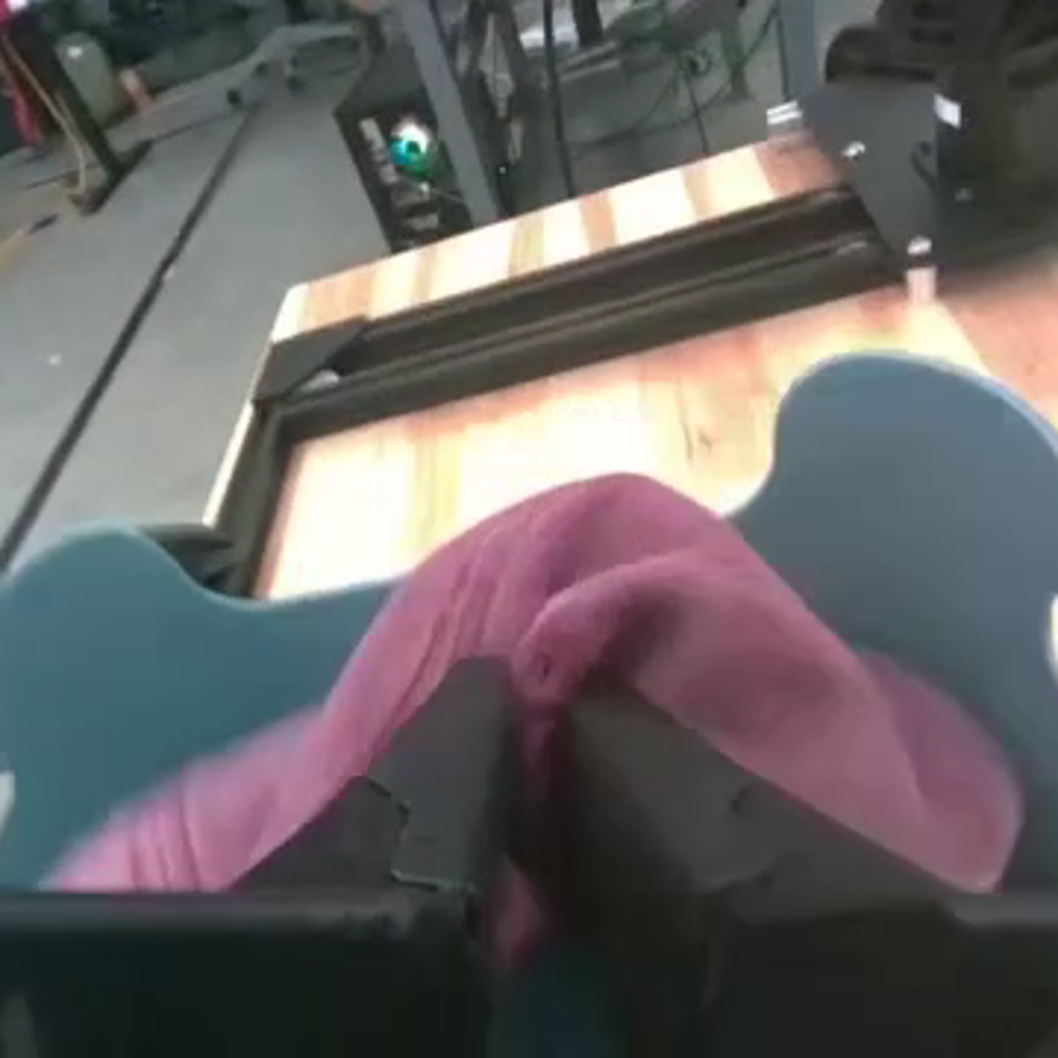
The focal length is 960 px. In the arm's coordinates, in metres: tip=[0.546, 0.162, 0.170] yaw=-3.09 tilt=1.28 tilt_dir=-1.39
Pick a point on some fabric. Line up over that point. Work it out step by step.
Fabric: at (603, 583)
Where the gripper would land: (532, 704)
Gap right in the image ≈ 0.013 m
Gap up in the image ≈ -0.001 m
Image right, in the arm's axes = (cos(yaw), sin(yaw)) = (cos(-3.09), sin(-3.09)) = (-0.999, -0.052)
Image up, in the arm's axes = (-sin(yaw), cos(yaw)) = (0.052, -0.999)
Move = gap right × image right + gap up × image up = 0.013 × (-0.999, -0.052) + (-0.001) × (0.052, -0.999) = (-0.013, 0.000) m
Target = tip + move = (0.546, 0.162) + (-0.013, 0.000) = (0.533, 0.162) m
Distance to move = √((-0.013)² + 0.000²) = 0.013 m
Lined up already (within 0.02 m)? 0.013 < 0.02, so yes
